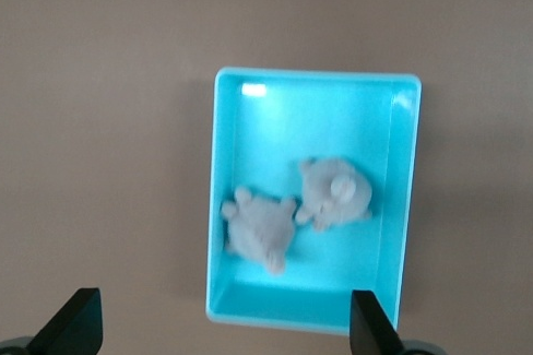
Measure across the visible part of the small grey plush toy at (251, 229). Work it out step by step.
True span ≈ 9.1 cm
Endpoints: (228, 224), (292, 238)
Apparent span = √((292 - 228)² + (238 - 224)²) = 66 px
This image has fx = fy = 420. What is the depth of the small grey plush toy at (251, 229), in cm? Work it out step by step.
Depth = focal length × true span / apparent span = 420 × 9.1 / 66 = 57.9 cm
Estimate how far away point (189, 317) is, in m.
0.662
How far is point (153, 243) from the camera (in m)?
0.655
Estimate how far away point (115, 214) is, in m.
0.656
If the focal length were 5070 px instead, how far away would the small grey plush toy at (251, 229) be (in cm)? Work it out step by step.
Depth = focal length × true span / apparent span = 5070 × 9.1 / 66 = 699.0 cm
